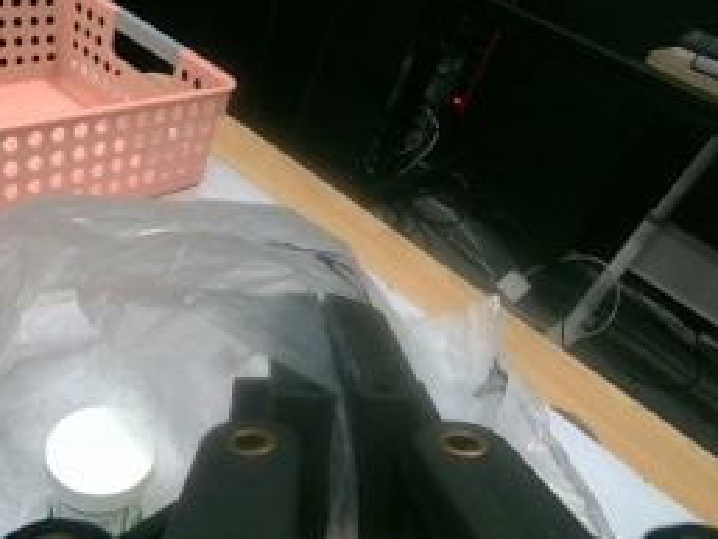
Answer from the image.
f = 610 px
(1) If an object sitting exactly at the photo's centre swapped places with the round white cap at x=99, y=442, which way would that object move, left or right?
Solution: left
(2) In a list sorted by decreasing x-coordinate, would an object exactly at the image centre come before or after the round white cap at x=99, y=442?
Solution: before
